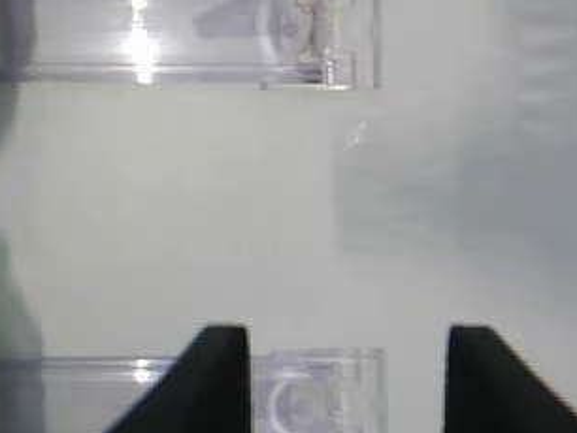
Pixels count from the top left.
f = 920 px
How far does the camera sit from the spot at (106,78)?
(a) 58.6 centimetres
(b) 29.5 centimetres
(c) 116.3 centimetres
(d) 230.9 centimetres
(b)
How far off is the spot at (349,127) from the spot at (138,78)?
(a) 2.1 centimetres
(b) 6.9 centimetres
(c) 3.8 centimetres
(b)
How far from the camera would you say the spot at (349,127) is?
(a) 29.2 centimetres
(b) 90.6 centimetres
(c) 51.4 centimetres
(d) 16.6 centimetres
(a)
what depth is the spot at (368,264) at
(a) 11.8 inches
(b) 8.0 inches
(a)
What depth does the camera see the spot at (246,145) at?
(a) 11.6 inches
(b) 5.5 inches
(a)
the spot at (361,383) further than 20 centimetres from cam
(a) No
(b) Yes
(b)
